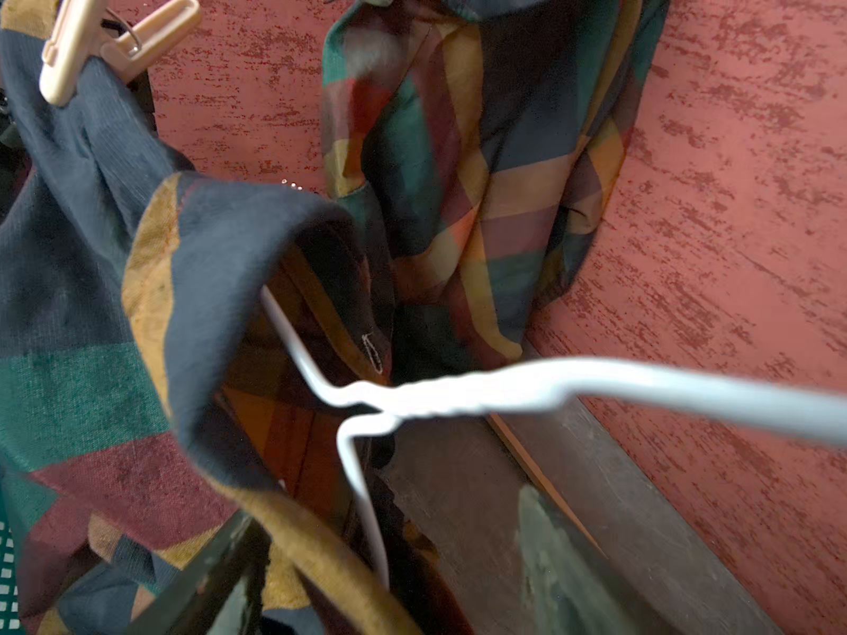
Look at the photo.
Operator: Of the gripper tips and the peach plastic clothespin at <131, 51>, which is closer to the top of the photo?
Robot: the peach plastic clothespin at <131, 51>
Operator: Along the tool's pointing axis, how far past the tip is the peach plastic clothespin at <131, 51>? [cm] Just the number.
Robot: 13.7
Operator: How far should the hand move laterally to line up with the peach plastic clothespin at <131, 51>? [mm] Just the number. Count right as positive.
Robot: -125
